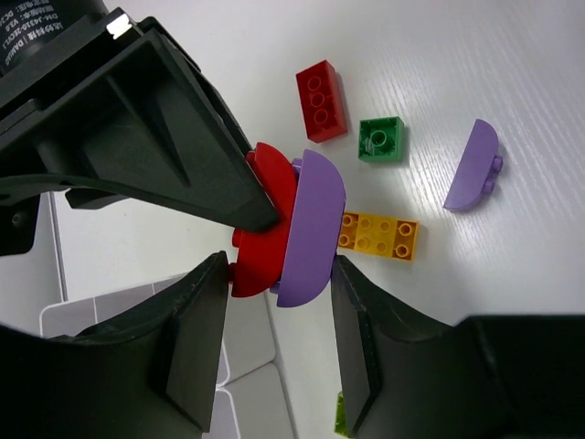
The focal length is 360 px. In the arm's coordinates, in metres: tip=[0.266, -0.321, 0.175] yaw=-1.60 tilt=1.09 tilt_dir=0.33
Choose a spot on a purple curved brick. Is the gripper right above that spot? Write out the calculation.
Purple curved brick: pixel (320, 203)
Spot straight below the gripper: (279, 264)
Gap right in the image ≈ 0.022 m
Gap up in the image ≈ 0.023 m
Image right, in the arm's axes = (cos(yaw), sin(yaw)) = (cos(-1.60), sin(-1.60)) = (-0.029, -1.000)
Image up, in the arm's axes = (-sin(yaw), cos(yaw)) = (1.000, -0.029)
Move = gap right × image right + gap up × image up = 0.022 × (-0.029, -1.000) + 0.023 × (1.000, -0.029) = (0.022, -0.023) m
Target = tip + move = (0.266, -0.321) + (0.022, -0.023) = (0.288, -0.344) m
Distance to move = √(0.022² + (-0.023)²) = 0.032 m
Lined up (within 0.02 m)? 0.032 ≥ 0.02, so no
